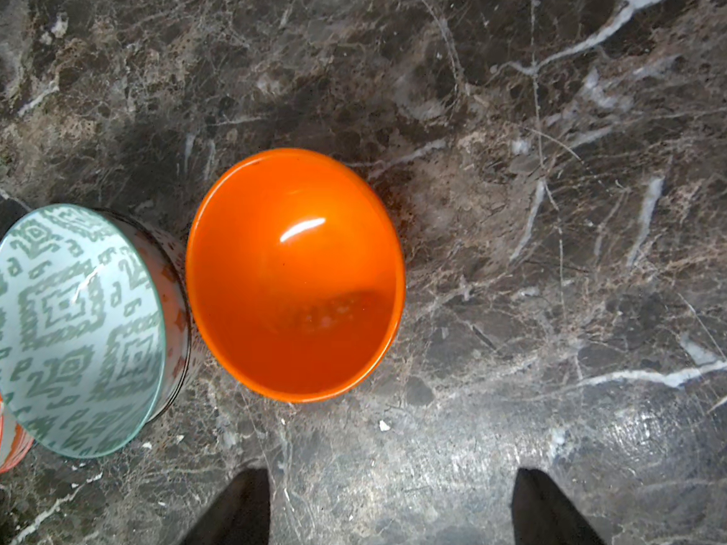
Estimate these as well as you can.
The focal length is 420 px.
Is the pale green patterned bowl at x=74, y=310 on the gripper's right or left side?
Hmm, left.

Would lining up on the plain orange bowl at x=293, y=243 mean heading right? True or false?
False

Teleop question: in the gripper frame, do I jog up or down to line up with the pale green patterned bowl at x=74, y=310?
Shift down.

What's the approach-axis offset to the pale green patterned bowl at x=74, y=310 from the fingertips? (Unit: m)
Approx. 0.146 m.

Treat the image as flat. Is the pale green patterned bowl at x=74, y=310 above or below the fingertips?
In the image, the pale green patterned bowl at x=74, y=310 is above the fingertips.

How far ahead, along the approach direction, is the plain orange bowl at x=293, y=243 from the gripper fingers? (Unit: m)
The plain orange bowl at x=293, y=243 is 0.150 m ahead.

